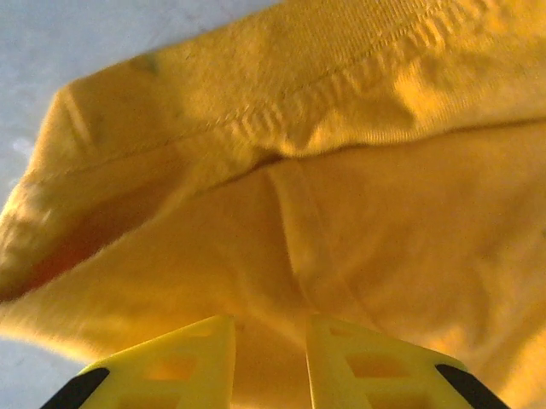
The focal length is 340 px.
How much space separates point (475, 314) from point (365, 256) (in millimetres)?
50

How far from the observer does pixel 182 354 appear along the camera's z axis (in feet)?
0.23

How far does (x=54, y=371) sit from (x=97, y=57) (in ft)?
0.36

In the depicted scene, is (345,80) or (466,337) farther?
(466,337)

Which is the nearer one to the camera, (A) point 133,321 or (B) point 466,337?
(A) point 133,321

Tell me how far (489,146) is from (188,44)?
9.1cm

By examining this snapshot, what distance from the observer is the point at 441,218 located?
0.11 metres

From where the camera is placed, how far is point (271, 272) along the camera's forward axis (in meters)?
0.10

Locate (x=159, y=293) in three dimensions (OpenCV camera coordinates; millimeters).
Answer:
(-31, 25, 95)

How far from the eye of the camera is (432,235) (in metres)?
0.11

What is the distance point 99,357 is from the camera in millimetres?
92

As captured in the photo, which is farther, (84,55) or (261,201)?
(261,201)

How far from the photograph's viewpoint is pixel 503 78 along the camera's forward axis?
84 mm

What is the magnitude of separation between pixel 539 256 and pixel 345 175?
0.08m

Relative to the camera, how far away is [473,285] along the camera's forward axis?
12.0 centimetres

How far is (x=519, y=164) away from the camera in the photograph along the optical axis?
0.10m

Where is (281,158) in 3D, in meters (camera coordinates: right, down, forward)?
(0.004, -0.013, 0.094)

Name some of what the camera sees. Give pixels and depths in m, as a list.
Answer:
- cloth [384,213]: 0.107 m
